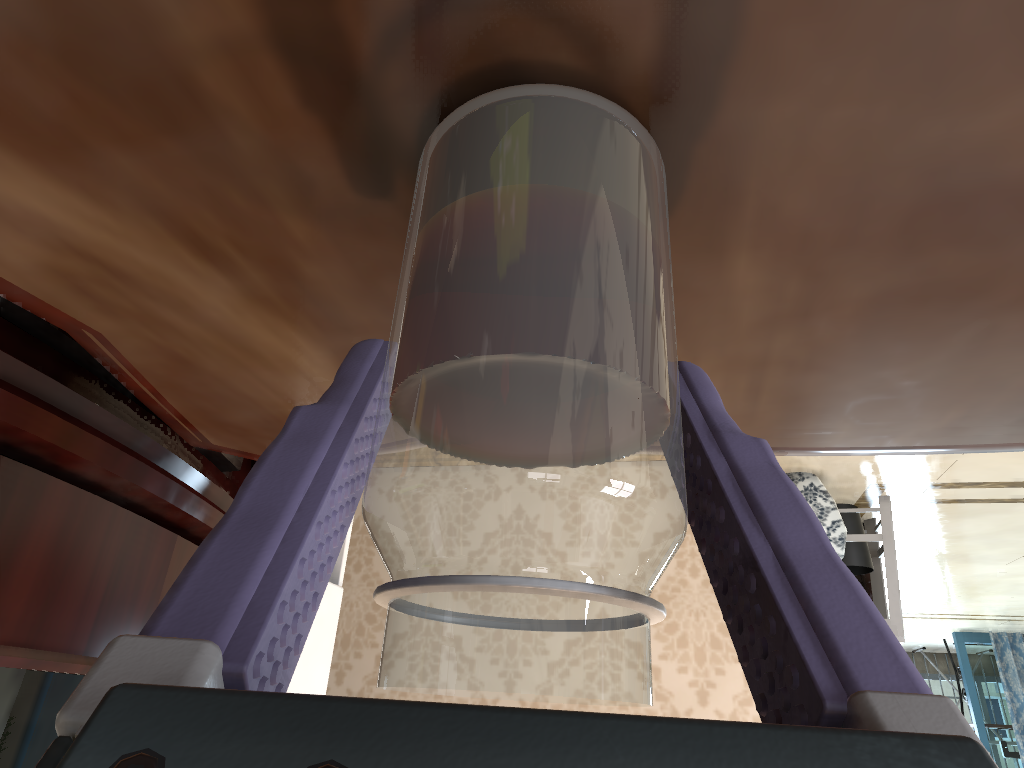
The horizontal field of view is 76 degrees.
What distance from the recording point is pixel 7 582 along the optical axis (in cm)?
29.9

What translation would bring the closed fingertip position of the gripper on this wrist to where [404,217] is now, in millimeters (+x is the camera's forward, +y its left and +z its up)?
(27, 36, 49)

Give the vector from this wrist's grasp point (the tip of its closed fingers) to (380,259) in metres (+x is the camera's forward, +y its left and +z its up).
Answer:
(0.046, 0.047, 0.040)

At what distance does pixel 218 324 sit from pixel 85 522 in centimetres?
16.9

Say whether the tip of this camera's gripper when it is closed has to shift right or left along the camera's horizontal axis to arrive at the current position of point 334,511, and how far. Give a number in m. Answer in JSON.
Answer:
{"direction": "left", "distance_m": 0.034}

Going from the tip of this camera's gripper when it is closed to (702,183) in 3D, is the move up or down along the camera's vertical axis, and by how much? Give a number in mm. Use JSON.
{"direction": "up", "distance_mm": 53}

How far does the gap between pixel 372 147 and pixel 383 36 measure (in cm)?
3.3

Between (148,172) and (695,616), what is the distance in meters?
2.01

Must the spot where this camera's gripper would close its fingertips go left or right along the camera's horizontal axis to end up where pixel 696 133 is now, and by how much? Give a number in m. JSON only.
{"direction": "right", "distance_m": 0.042}

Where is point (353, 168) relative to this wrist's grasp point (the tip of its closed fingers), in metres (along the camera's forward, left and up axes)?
(0.010, 0.047, 0.058)

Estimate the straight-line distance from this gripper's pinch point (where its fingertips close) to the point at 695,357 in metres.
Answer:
0.11

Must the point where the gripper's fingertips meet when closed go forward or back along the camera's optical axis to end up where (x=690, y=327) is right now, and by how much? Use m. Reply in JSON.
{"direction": "forward", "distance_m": 0.071}

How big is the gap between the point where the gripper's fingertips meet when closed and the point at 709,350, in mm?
113

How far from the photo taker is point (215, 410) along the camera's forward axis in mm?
334

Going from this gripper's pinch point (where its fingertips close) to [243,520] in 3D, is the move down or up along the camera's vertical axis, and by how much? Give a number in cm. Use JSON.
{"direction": "down", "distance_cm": 2.1}

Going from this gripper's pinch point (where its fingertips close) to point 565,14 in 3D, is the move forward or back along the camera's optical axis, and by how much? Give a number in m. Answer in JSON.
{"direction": "back", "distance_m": 0.032}

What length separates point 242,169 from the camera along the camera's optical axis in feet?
0.59

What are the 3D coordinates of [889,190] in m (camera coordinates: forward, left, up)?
(0.174, -0.101, 0.052)

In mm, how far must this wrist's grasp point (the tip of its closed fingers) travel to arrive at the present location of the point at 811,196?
93

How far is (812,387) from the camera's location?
27.5 cm
